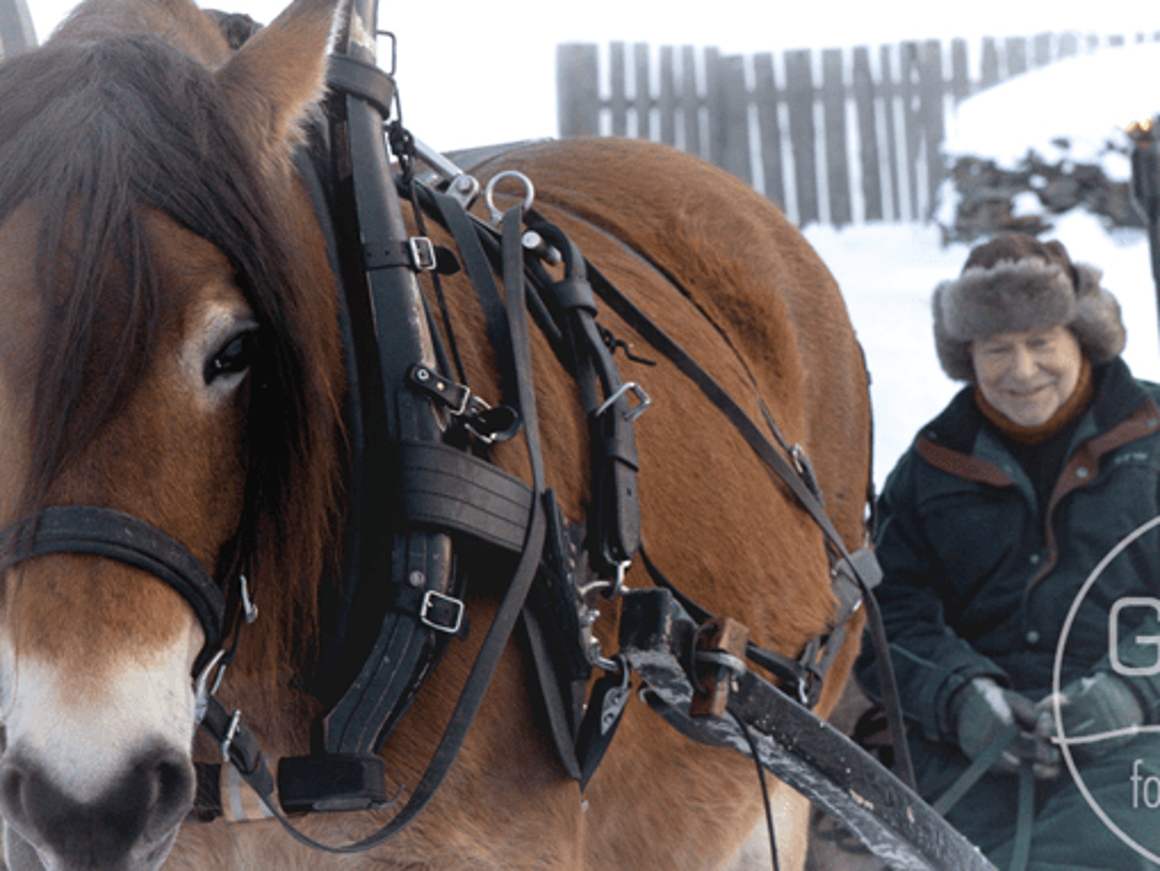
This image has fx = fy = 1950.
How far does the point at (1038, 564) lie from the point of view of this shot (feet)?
Around 10 ft
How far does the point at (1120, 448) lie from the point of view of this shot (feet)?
Around 10 ft
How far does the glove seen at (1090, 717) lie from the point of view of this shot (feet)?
Around 9 ft
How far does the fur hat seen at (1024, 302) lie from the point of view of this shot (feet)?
Around 10 ft
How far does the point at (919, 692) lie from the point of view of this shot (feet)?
Around 10 ft
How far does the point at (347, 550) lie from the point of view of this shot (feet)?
Around 6 ft
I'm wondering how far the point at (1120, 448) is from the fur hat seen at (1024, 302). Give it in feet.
Around 1 ft
